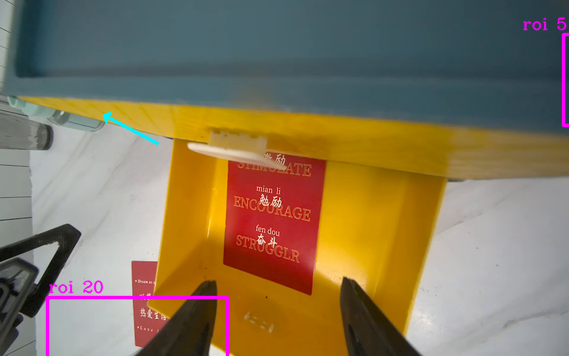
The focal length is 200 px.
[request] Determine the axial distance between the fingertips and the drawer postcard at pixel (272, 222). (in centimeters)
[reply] about 9.2cm
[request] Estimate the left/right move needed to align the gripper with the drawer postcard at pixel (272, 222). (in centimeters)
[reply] left: 0.7cm
